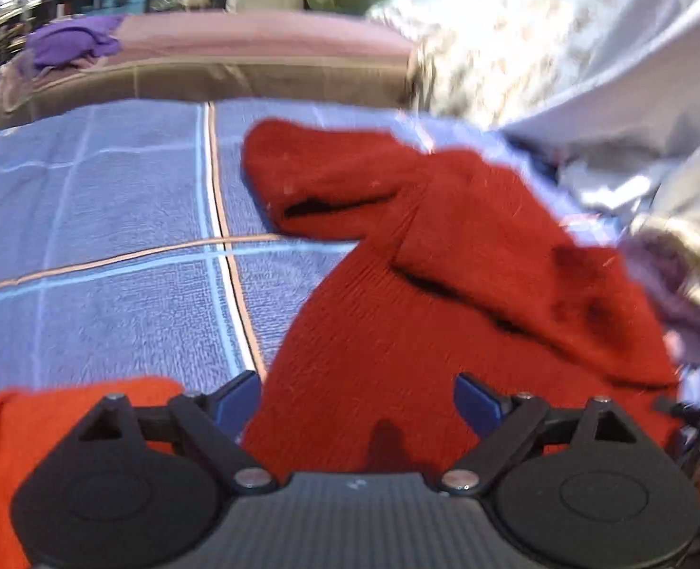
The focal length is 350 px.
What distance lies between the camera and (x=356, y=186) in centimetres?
32.7

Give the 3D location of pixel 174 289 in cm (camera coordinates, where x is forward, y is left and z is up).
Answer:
(24.0, 13.1, -0.3)

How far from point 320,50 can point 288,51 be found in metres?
0.10

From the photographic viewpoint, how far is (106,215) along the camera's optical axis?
25.6 cm

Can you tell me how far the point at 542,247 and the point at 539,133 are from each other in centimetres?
37.6

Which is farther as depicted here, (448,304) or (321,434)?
(448,304)

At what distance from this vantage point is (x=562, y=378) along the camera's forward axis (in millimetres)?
252

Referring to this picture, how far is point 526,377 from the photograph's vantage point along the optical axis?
248 millimetres

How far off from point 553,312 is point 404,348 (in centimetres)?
15.2

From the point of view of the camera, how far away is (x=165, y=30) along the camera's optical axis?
2.146 feet

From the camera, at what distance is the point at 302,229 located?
1.000 ft

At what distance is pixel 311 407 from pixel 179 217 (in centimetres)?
19.9

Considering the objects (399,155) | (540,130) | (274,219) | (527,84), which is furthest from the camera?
(527,84)

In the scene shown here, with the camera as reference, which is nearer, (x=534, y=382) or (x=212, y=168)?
(x=534, y=382)

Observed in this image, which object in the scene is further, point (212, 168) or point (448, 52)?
point (448, 52)

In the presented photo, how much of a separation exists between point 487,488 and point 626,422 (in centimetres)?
5.3

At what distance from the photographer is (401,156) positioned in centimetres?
36.8

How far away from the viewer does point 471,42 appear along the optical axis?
0.86 m

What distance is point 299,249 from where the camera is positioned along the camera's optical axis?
298 millimetres

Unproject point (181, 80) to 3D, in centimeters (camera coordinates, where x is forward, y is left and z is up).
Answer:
(65.0, 39.1, 47.4)

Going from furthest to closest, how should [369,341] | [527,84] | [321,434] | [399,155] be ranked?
[527,84]
[399,155]
[369,341]
[321,434]

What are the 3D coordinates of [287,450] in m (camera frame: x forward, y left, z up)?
(0.186, 0.037, -0.095)
